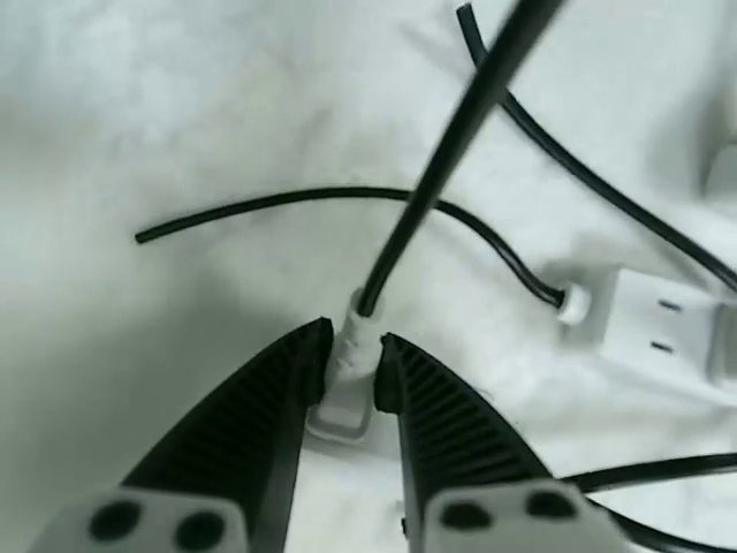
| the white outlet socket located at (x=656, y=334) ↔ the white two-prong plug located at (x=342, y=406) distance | 0.091 m. |
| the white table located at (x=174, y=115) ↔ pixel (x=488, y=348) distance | 0.122 m. |
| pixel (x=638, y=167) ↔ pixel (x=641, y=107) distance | 0.022 m. |
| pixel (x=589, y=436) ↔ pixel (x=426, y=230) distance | 0.080 m. |
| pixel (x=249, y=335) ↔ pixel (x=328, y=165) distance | 0.060 m. |
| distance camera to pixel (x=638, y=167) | 0.176 m. |
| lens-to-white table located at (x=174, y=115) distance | 0.164 m. |
